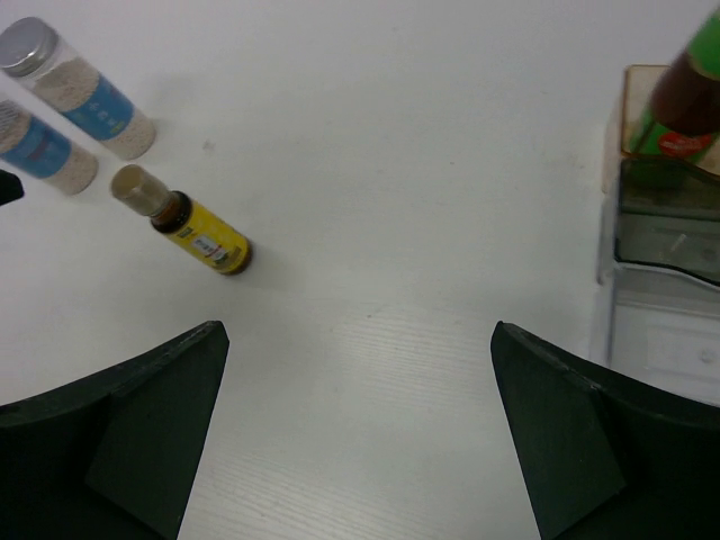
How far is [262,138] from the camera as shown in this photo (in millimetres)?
474

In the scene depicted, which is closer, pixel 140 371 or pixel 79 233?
pixel 140 371

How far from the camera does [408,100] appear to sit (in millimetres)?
444

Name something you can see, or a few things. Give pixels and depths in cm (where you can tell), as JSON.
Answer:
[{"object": "cylinders", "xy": [75, 88], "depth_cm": 41.7}, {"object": "clear tray", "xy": [667, 264]}, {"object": "yellow bottle", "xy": [194, 232], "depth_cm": 34.9}]

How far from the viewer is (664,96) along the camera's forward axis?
0.276 metres

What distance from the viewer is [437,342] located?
14.29 inches

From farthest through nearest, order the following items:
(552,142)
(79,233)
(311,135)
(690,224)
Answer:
(79,233), (311,135), (552,142), (690,224)

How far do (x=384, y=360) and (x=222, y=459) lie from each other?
0.533ft

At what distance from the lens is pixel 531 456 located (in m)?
0.114

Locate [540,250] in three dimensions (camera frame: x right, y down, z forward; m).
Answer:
(0.153, -0.015, 0.366)

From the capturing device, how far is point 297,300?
1.328 ft

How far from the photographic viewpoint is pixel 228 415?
386mm

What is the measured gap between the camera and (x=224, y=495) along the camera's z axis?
0.365m

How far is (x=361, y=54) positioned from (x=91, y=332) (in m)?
0.407

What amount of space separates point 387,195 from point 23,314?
0.414m

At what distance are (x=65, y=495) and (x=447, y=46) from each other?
487 mm

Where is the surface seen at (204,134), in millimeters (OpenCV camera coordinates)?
(-171, -151, 497)

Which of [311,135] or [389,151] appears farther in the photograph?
[311,135]
